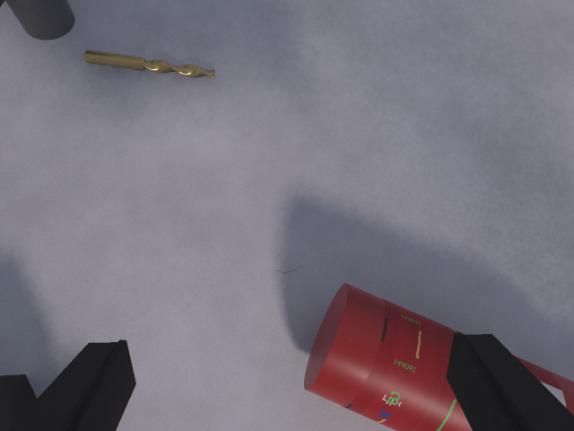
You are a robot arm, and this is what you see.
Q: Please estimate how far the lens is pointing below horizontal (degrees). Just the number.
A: 69
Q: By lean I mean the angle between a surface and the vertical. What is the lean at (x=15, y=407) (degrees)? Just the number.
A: 0
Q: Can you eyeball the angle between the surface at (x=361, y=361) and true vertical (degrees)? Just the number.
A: 73
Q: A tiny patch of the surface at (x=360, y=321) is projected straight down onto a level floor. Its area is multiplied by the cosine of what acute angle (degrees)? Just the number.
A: 17
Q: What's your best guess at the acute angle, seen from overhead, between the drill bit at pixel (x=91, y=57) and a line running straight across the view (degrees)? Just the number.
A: 5
